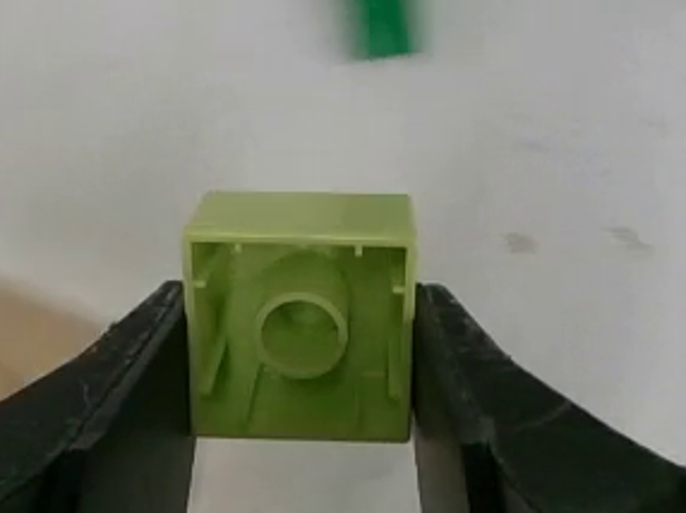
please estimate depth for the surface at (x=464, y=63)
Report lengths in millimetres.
226 mm.
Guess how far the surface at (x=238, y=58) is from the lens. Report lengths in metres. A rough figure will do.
0.23 m.
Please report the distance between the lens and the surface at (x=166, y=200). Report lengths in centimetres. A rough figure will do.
24 cm.
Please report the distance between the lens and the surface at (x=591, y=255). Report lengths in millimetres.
236 mm.
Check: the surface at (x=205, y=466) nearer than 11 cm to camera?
Nope.
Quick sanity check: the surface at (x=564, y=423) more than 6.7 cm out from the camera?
Yep.
